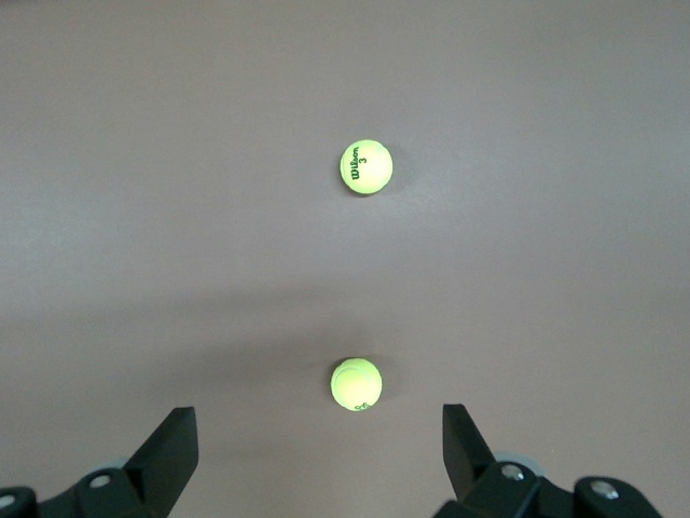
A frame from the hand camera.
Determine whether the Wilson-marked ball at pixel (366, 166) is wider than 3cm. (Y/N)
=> Y
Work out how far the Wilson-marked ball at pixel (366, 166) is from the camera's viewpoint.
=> about 51.7cm
